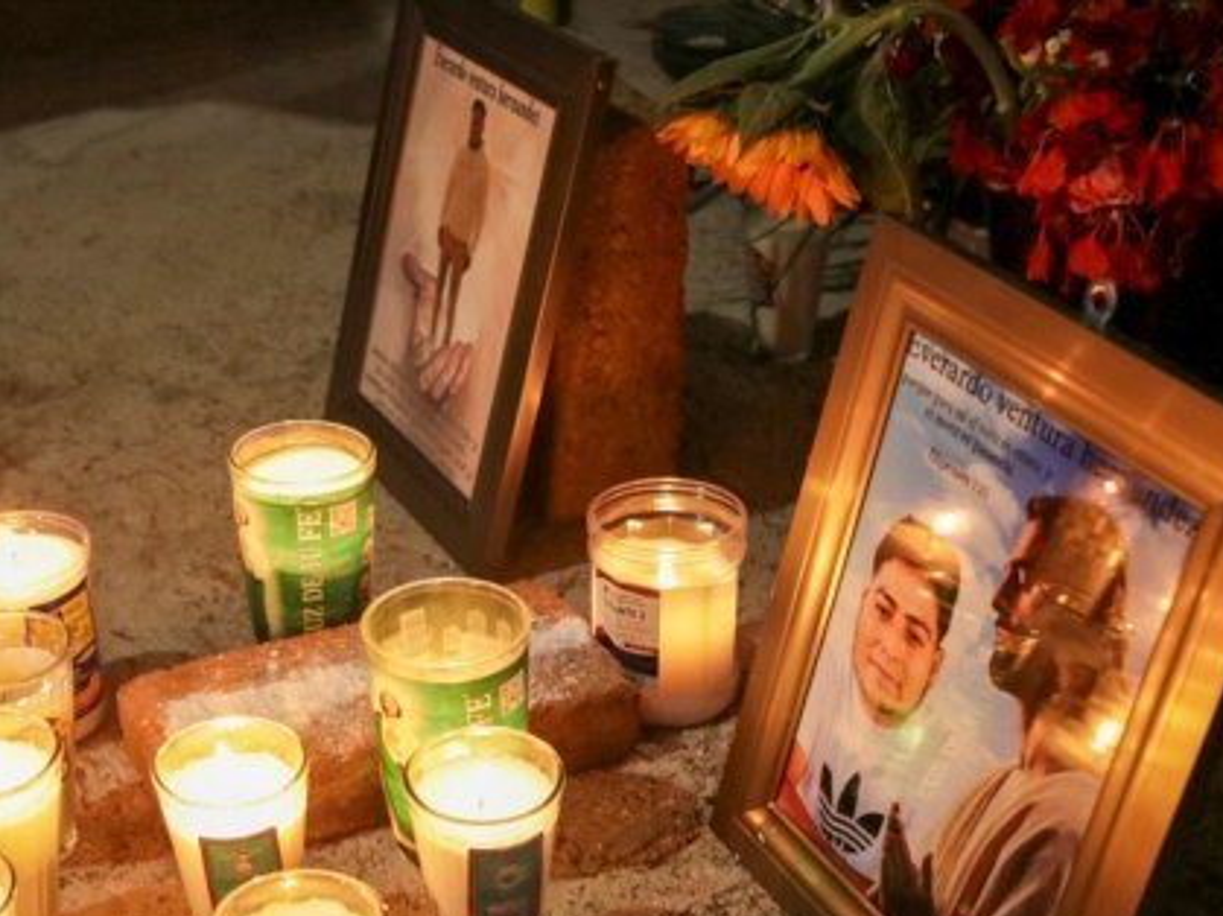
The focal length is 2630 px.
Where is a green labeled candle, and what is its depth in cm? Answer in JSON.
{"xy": [442, 669], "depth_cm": 108.2}
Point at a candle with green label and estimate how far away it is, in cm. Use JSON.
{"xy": [485, 856], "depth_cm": 102.7}
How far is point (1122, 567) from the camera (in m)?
0.958
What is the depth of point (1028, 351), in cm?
98.2
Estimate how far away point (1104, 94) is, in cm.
100.6
